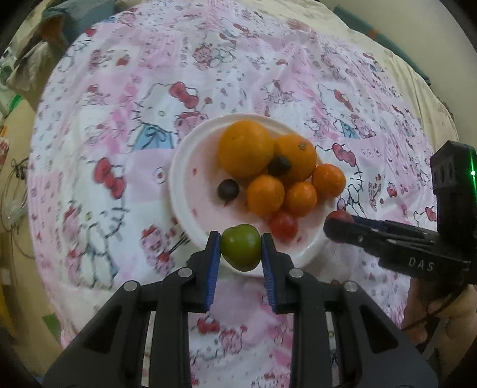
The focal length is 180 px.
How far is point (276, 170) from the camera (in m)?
0.184
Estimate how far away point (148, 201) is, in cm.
17.1
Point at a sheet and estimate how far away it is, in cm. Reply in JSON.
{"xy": [163, 66], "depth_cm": 25.3}
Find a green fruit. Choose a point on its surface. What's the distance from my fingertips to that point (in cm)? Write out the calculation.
Where the fingertips would meet: pixel (239, 239), depth ≈ 13.1 cm
Green fruit: pixel (241, 243), depth ≈ 11.5 cm
Forward = object depth - fingertip depth = 11.5 - 13.1 = -1.6 cm
Right of the fingertips ≈ 0.1 cm
Down from the fingertips ≈ -0.2 cm
Straight-line distance = √(forward² + right² + down²) = √((-1.6)² + 0.1² + (-0.2)²) = 1.6 cm
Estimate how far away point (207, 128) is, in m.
0.205
